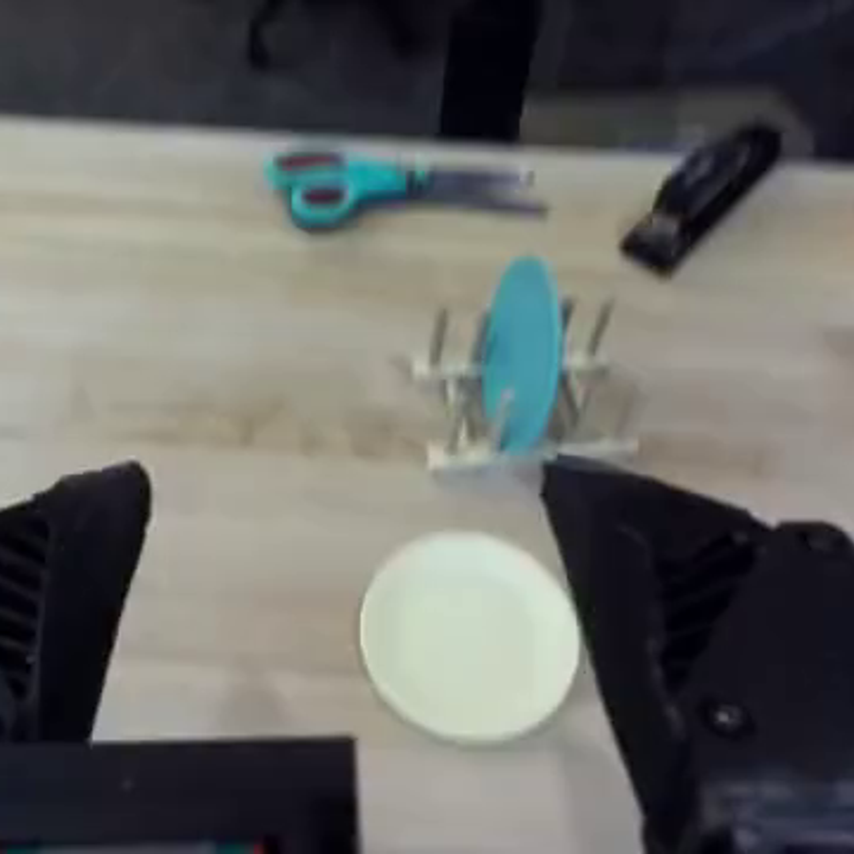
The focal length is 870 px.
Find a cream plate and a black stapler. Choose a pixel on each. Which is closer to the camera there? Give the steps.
Cream plate: at (468, 639), depth ≈ 45.4 cm
Black stapler: at (705, 193), depth ≈ 60.0 cm
Comparison: 45.4 < 60.0
Closer: cream plate
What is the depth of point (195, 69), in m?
2.316
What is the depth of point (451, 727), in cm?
42.8
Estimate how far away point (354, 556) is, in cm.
48.9
